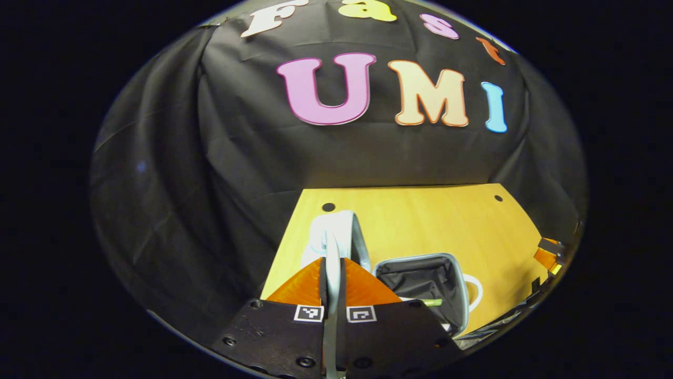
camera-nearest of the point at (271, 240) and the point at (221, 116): the point at (221, 116)
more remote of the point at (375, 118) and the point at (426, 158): the point at (426, 158)
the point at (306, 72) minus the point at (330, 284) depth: 0.323 meters
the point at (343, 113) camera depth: 0.528 meters
